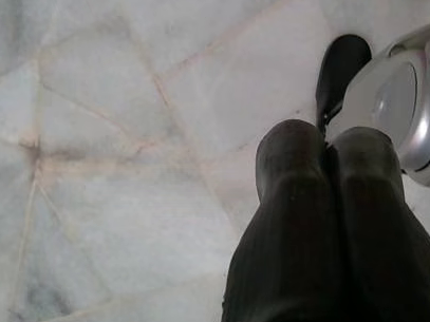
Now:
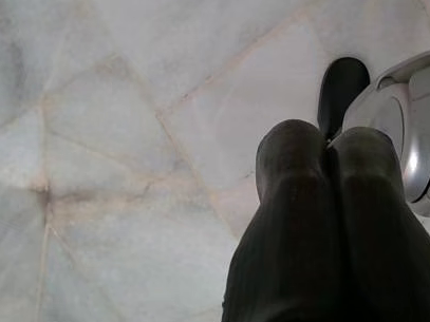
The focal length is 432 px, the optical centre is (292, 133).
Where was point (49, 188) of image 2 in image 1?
[38, 144]
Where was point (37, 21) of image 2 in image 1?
out of view
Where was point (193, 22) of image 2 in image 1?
out of view
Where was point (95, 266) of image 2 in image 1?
[80, 227]
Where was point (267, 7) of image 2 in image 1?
out of view
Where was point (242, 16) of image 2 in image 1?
out of view
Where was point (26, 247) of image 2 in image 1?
[12, 203]
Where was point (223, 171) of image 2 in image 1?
[216, 141]
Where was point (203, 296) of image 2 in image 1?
[186, 265]
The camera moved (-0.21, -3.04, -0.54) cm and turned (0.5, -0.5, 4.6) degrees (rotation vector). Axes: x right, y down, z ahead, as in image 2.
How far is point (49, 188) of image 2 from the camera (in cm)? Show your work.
Match in image 1: (38, 144)
Lens distortion: small
With the camera's turn undone = (38, 144) rotated by (-0.5, 0.5, -4.6) degrees = (45, 168)
Shift in y = 168 − 188 = -20 px
Pixels from centre = 168 − 133 = 35 px
Depth = (focal length × move down − pixels from centre × move ahead) ÷ shift = (432 × (-3.04) − 35 × (-0.54)) ÷ (-20) = (-1313.28 − (-18.9)) ÷ (-20) = -1294.38 ÷ (-20) = 64.7 cm
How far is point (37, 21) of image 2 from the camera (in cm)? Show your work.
Match in image 1: out of view, so can't triangulate
Depth by eye ≈ 61.2 cm
